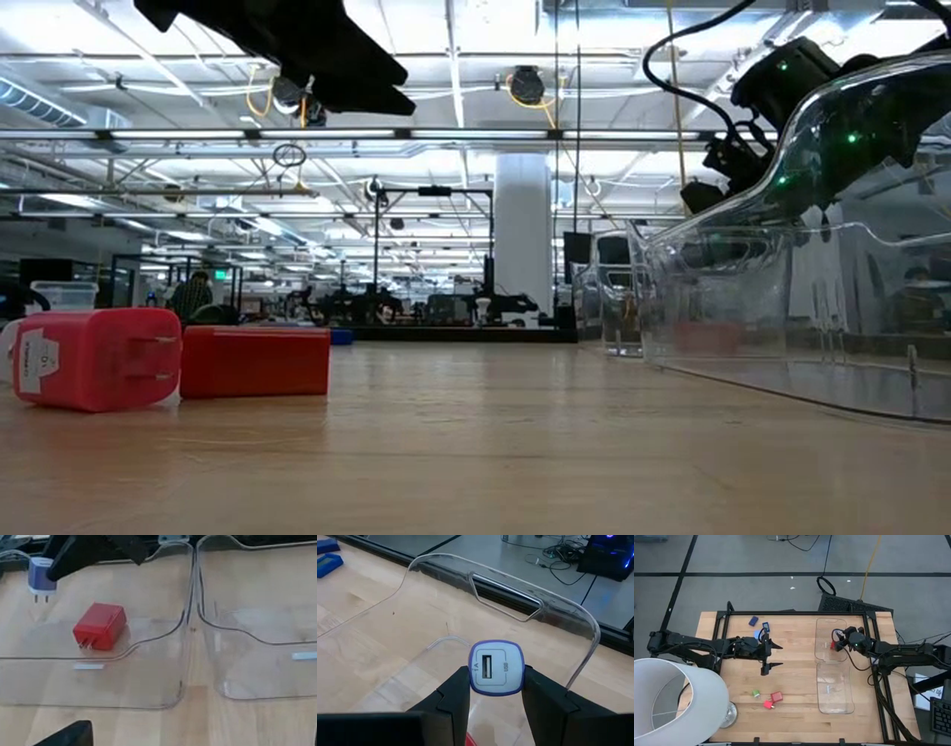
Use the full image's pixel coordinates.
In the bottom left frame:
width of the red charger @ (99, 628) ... 6.4 cm
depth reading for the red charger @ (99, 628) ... 44.1 cm
